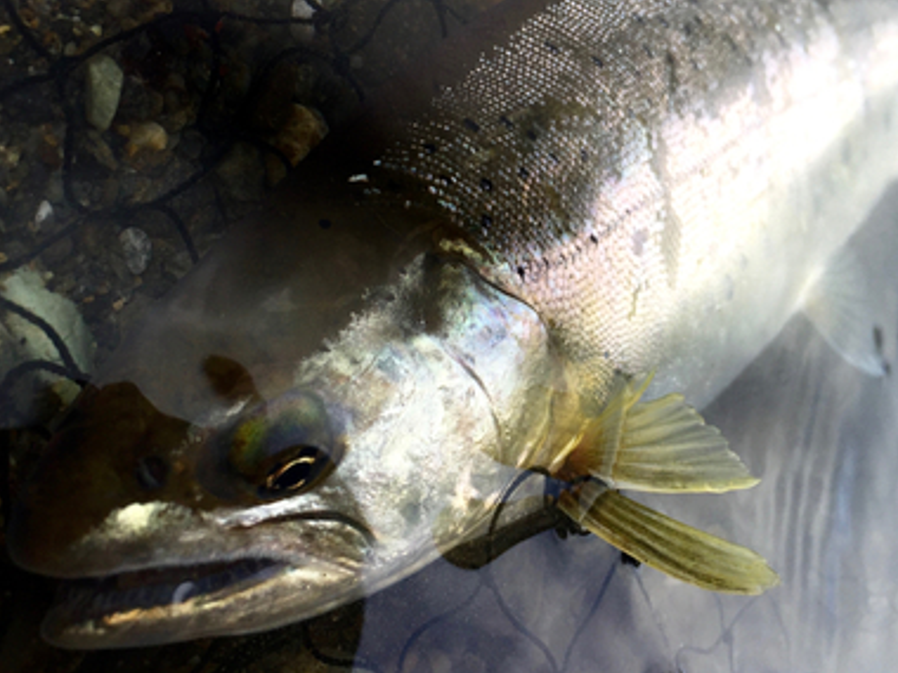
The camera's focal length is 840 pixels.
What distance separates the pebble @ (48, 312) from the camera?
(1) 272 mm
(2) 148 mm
1
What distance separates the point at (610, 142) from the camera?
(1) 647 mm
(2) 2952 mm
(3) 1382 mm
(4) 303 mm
4
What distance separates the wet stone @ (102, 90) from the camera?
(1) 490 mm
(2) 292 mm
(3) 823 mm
2
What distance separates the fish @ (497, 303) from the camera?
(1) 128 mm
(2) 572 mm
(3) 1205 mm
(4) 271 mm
4
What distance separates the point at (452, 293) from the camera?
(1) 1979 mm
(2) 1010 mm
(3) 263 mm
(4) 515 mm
3
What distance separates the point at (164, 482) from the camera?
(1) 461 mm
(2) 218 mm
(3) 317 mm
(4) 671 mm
2
